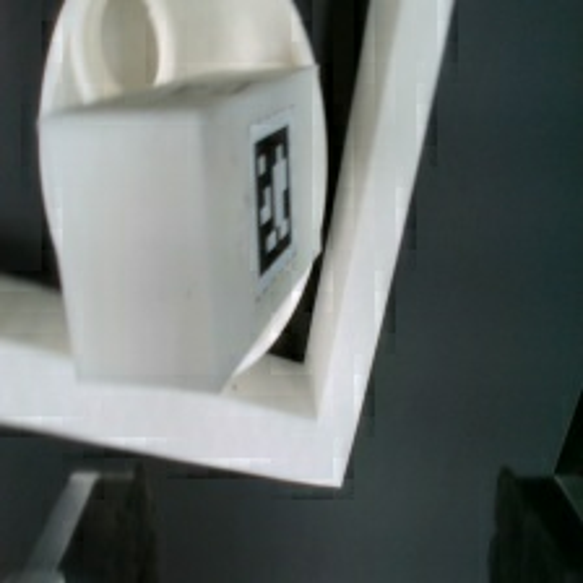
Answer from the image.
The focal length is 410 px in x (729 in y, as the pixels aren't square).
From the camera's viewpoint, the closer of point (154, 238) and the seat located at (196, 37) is point (154, 238).
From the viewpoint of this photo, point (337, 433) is 19 centimeters away.
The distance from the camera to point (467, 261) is 22 centimeters.
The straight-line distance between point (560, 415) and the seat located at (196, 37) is 25 centimeters.
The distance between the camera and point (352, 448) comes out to 23 centimeters.
